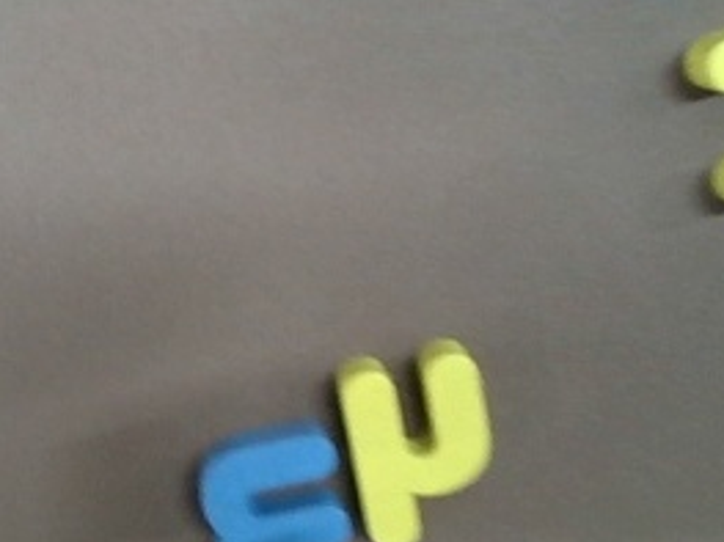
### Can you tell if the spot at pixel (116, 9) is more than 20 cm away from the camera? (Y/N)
N

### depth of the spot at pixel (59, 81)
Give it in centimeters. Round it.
17 cm

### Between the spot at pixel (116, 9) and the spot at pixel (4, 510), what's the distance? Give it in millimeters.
91 mm

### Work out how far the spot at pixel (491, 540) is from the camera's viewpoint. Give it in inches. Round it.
8 in

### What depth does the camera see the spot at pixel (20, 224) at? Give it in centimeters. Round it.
17 cm

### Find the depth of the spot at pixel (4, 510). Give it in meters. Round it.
0.19 m

